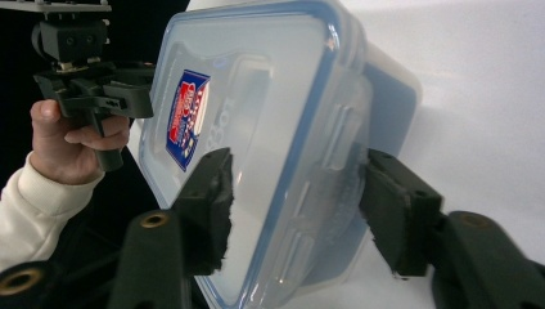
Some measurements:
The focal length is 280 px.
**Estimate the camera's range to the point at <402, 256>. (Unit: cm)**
6.8 cm

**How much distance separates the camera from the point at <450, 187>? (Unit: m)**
0.127 m

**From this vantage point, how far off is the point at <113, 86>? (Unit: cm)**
20.8 cm

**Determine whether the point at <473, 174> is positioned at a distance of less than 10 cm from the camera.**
No

